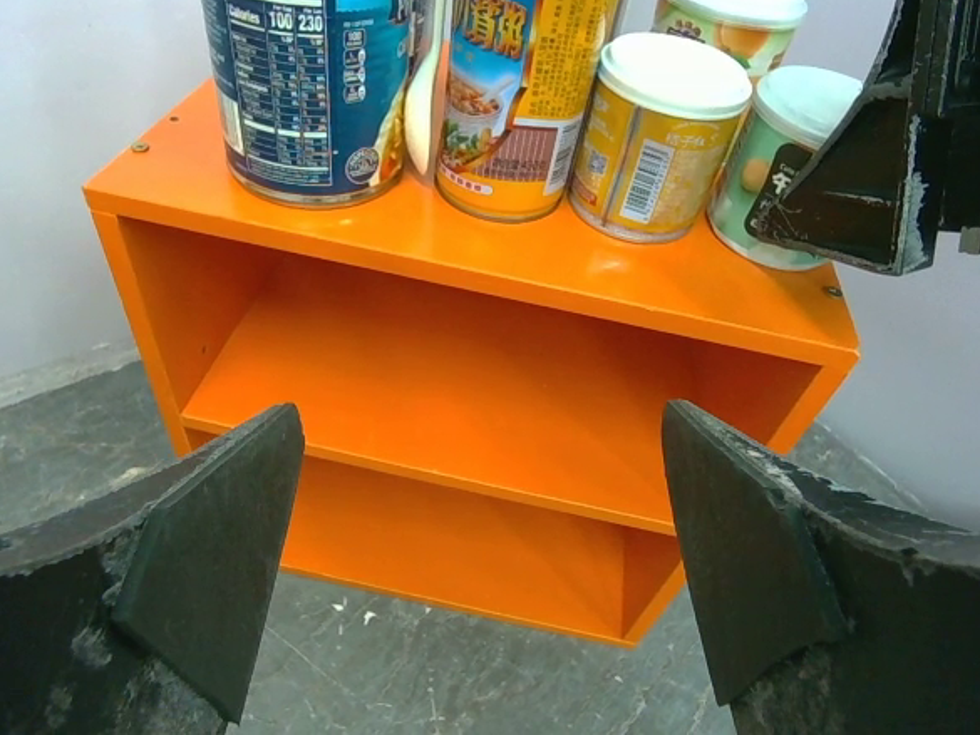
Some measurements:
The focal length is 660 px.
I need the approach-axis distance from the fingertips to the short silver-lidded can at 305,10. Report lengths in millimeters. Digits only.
158
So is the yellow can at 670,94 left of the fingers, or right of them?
right
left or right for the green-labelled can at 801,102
right
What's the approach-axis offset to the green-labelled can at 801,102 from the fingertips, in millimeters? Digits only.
168
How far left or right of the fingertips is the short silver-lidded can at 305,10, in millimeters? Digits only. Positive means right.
-62
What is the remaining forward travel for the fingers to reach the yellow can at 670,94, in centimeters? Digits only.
15.7
